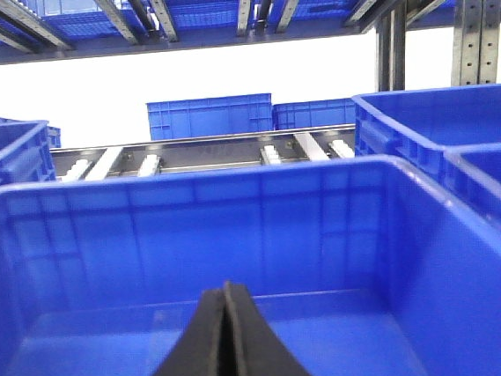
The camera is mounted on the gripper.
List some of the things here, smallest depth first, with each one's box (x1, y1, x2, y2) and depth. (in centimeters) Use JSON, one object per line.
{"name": "blue plastic bin", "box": [444, 144, 501, 228], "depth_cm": 38.3}
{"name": "blue plastic bin", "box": [353, 85, 501, 181], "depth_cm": 73.6}
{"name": "blue plastic bin", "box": [147, 93, 274, 140], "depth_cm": 138.6}
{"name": "blue plastic bin", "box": [273, 99, 356, 129], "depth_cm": 165.5}

